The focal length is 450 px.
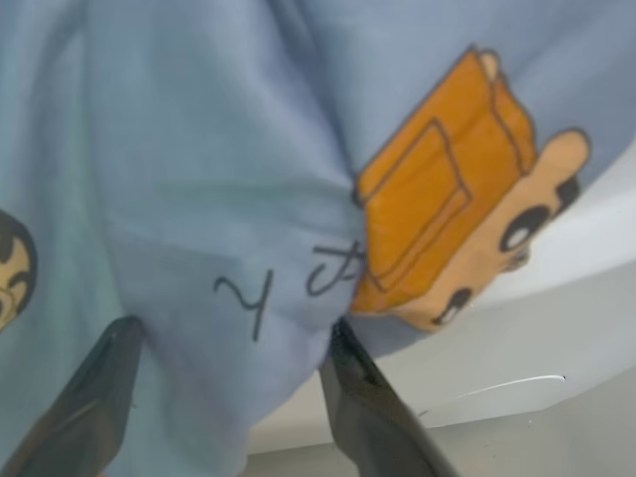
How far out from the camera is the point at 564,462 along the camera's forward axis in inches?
15.84

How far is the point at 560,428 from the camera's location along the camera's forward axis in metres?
0.422

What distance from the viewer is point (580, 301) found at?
7.52 inches

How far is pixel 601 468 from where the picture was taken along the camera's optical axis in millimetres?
409

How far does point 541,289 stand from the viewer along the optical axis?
174mm

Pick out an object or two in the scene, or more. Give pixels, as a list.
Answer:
- light blue printed garment (223, 113)

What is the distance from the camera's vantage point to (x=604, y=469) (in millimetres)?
409

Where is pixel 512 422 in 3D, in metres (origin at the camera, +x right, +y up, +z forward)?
(0.166, -0.159, 0.410)

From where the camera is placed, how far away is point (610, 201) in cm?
16.1

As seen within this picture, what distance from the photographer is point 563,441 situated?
1.357 ft

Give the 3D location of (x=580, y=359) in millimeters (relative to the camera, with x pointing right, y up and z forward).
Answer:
(151, -70, 283)
